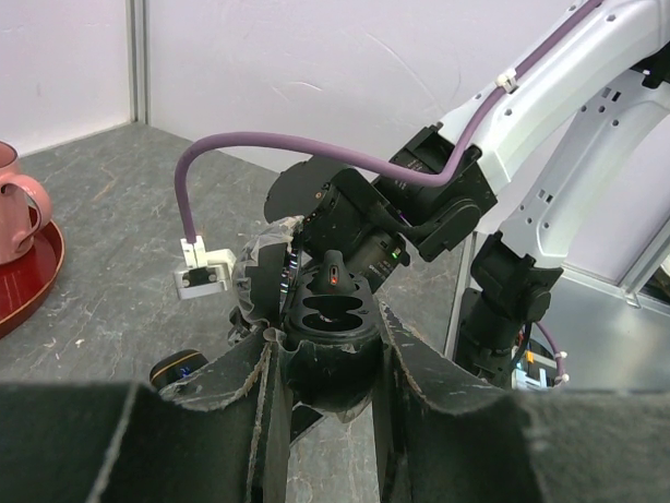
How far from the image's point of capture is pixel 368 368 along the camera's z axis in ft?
0.336

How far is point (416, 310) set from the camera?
22.83 inches

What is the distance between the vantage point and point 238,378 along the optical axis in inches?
3.21

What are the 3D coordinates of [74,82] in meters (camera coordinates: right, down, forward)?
(-0.461, -0.300, 0.756)

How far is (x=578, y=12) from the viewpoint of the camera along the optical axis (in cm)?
31.3

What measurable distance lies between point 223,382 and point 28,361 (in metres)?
0.415

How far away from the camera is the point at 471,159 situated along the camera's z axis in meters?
0.302

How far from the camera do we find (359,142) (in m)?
0.797

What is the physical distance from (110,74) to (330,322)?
2.954 feet

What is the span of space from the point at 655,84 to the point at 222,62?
70.9 centimetres

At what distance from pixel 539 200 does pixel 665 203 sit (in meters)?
0.410

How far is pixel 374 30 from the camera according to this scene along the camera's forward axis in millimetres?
706

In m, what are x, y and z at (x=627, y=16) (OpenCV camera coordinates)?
(0.206, -0.165, 0.297)

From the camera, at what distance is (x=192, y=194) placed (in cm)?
69.9

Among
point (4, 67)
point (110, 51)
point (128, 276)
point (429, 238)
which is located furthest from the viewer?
point (110, 51)

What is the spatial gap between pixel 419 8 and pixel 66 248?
2.025 feet

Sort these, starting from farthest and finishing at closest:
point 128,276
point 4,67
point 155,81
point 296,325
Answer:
point 155,81
point 4,67
point 128,276
point 296,325

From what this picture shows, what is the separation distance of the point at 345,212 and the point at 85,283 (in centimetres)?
35.6

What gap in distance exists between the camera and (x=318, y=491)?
35.4 cm

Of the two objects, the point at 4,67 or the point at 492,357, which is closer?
the point at 492,357

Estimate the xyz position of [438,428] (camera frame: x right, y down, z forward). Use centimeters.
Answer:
(1.1, 1.9, 4.6)

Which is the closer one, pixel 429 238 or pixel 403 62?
pixel 429 238

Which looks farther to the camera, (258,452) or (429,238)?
(429,238)
